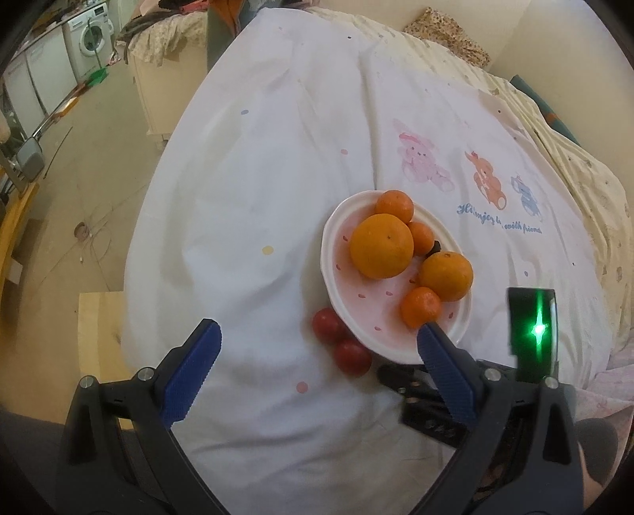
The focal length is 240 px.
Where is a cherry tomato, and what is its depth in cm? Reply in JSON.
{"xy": [329, 328], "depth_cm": 19.7}
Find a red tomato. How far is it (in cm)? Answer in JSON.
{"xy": [353, 358], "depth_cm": 18.8}
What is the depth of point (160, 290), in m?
0.20
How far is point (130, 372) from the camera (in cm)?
16.4
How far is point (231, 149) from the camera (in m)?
0.24
